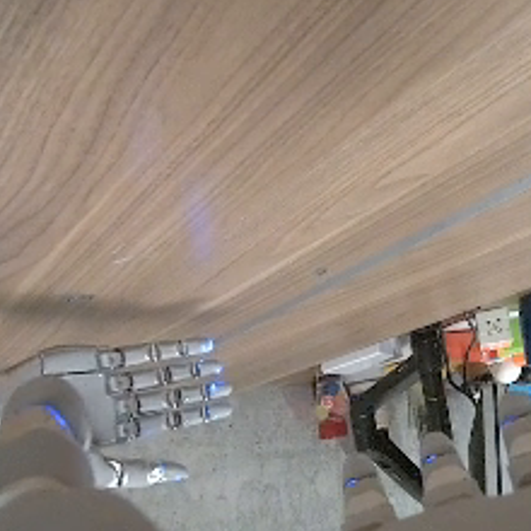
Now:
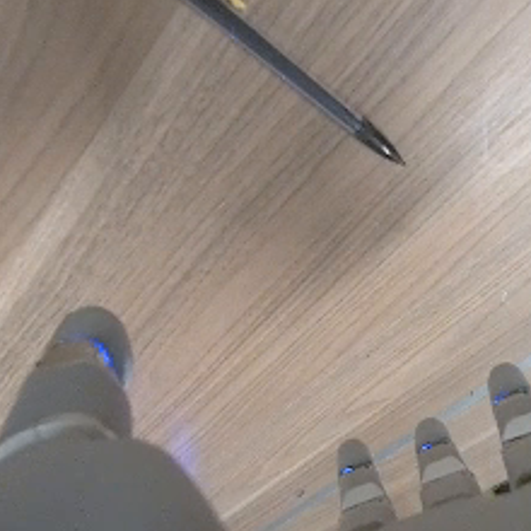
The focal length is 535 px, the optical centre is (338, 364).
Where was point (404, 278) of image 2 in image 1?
[465, 12]
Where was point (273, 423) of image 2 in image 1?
[296, 189]
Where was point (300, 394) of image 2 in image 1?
[327, 157]
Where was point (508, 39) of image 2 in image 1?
out of view
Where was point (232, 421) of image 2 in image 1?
[251, 180]
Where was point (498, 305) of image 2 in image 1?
out of view
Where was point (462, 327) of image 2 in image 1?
[524, 92]
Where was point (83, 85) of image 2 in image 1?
out of view
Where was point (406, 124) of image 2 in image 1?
out of view
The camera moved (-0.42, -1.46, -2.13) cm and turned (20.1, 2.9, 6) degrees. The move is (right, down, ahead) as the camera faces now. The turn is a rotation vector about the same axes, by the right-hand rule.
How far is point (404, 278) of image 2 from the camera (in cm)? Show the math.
Match in image 1: (465, 12)
Lens distortion: small, but non-square pixels can throw off triangulation
Estimated depth ≈ 31.1 cm
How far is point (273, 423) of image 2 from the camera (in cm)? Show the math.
Match in image 1: (296, 189)
Lens distortion: small, but non-square pixels can throw off triangulation
Estimated depth ≈ 41.1 cm
